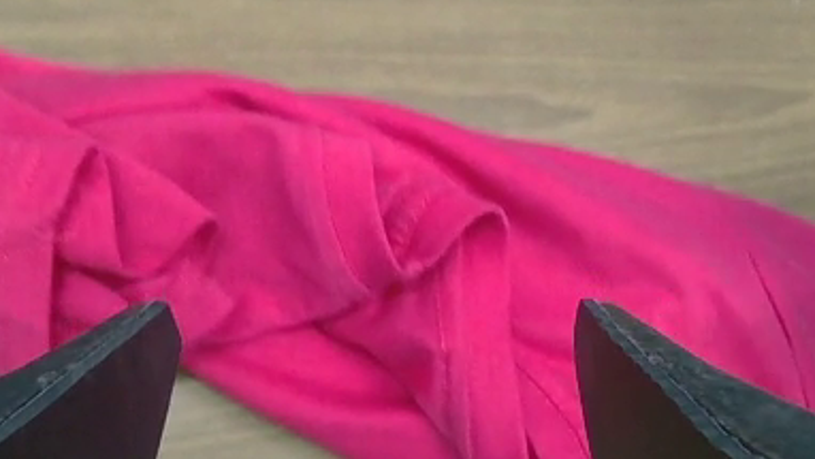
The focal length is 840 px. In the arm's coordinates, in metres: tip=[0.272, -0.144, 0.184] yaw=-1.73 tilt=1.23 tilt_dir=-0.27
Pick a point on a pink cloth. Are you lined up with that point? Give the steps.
Pink cloth: pixel (374, 270)
Spot straight below the gripper: (257, 411)
Gap right in the picture ≈ 0.032 m
Gap up in the picture ≈ 0.044 m
Picture right, in the arm's axes = (cos(yaw), sin(yaw)) = (cos(-1.73), sin(-1.73)) = (-0.159, -0.987)
Picture up, in the arm's axes = (-sin(yaw), cos(yaw)) = (0.987, -0.159)
Move = gap right · picture right + gap up · picture up = 0.032 · (-0.159, -0.987) + 0.044 · (0.987, -0.159) = (0.038, -0.039) m
Goal = tip + move = (0.272, -0.144) + (0.038, -0.039) = (0.310, -0.183) m
Length of the move = √(0.038² + (-0.039)²) = 0.054 m
Lined up (within 0.02 m)? 0.054 ≥ 0.02, so no
